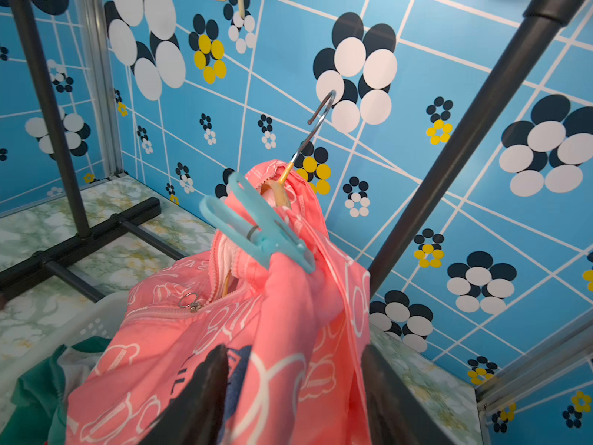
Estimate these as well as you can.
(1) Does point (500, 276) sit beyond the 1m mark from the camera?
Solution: No
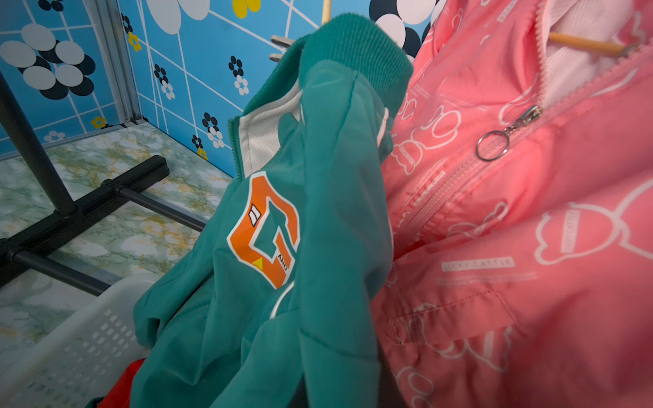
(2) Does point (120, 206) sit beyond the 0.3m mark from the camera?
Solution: Yes
